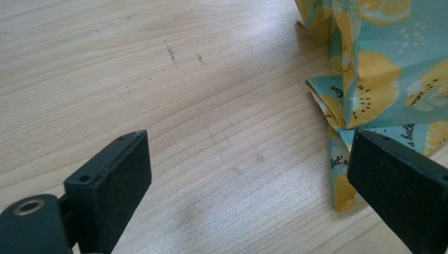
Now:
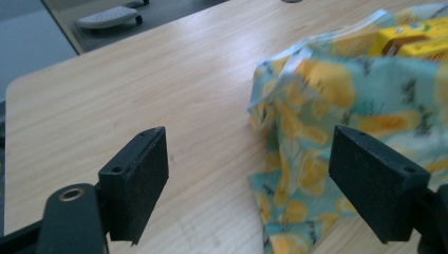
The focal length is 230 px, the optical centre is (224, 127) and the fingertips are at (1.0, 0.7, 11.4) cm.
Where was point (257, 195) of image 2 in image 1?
[321, 100]
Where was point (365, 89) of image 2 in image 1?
out of view
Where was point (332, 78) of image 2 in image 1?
out of view
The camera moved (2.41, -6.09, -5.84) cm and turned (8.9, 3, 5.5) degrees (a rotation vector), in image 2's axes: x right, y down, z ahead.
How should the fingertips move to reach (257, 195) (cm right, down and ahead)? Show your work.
In image 1: (321, 100)
Lens distortion: small
With the camera's turn undone = (321, 100) rotated by (-8.9, -3, -5.5) degrees = (305, 128)
Parallax in y = 128 - 195 = -67 px
Pixels from centre = 128 - 127 = 1 px
Depth = (focal length * move down - pixels from centre * move ahead) / parallax = (230 * (-6.09) - 1 * (-5.84)) / (-67) = (-1400.7 - (-5.84)) / (-67) = -1394.86 / (-67) = 20.8 cm
Right of the camera = (x - centre x) * depth / focal length = (257 - 224) * 20.8 / 230 = 3.0 cm
Down from the camera = (y - centre y) * depth / focal length = (195 - 127) * 20.8 / 230 = 6.1 cm
From the fingertips = (right, down, depth) - fingertips = (3.0, 6.1, 20.8) - (1.0, 0.7, 11.4) = (2.0, 5.4, 9.4) cm
Between the fingers? no
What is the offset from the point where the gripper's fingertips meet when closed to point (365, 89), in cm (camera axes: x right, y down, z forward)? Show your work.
In image 1: out of view, so can't triangulate
Estimated depth ≈ 16.1 cm
Right of the camera = (x - centre x) * depth / focal length = (365 - 224) * 16.1 / 230 = 9.9 cm
Down from the camera = (y - centre y) * depth / focal length = (89 - 127) * 16.1 / 230 = -2.7 cm
From the fingertips = (right, down, depth) - fingertips = (9.9, -2.7, 16.1) - (1.0, 0.7, 11.4) = (8.9, -3.4, 4.7) cm
Between the fingers? no
